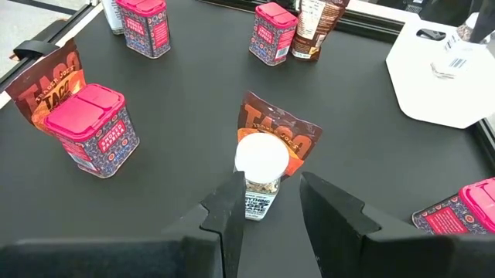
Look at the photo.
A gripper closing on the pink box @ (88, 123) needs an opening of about 71 mm.
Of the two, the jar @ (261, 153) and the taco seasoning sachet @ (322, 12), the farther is the taco seasoning sachet.
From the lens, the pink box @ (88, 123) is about 232 mm away.
